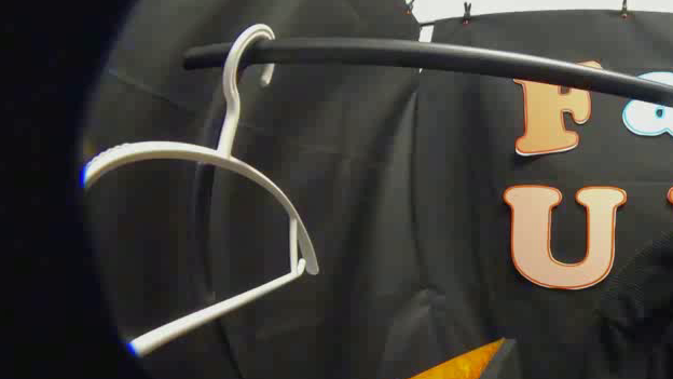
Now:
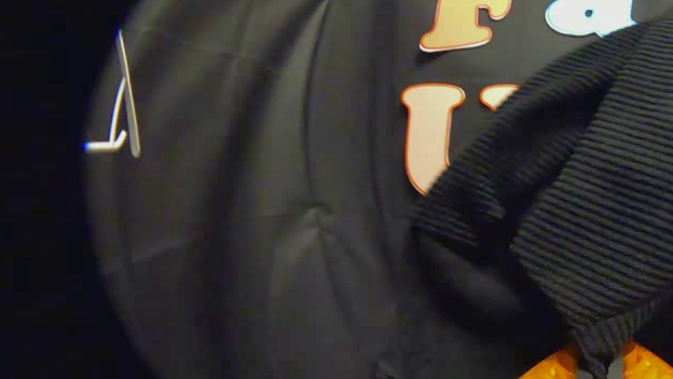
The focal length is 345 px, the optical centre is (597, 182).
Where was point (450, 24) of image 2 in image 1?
[540, 128]
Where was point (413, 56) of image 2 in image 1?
[510, 158]
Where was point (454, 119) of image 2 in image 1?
[554, 217]
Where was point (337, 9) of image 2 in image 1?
[424, 104]
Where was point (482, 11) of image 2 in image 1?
[566, 115]
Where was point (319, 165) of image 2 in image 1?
[429, 248]
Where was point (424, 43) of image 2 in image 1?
[519, 147]
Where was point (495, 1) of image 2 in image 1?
[576, 105]
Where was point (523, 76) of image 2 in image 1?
[609, 176]
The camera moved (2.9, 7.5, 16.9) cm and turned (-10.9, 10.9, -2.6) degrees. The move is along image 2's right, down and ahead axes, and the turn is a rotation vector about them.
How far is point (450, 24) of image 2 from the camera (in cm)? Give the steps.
In image 1: (540, 128)
Lens distortion: too large to triangulate
Depth ≈ 71.3 cm
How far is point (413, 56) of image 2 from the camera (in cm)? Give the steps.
In image 1: (510, 158)
Lens distortion: too large to triangulate
Depth ≈ 70.4 cm
